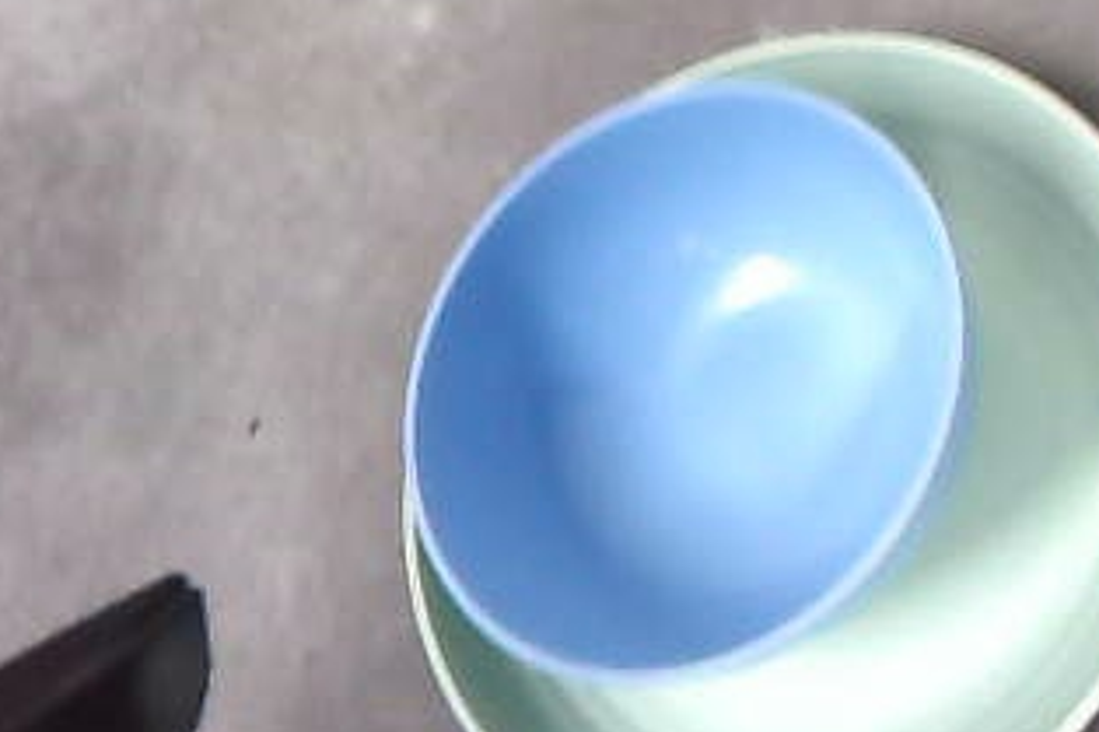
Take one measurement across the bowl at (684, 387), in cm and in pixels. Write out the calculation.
True size ≈ 12.9 cm
Edges: (684, 89), (684, 670)
Size in the image = 670 − 89 = 581 px
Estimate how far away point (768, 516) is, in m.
0.374
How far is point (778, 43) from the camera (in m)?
0.400
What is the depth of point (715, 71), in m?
0.408
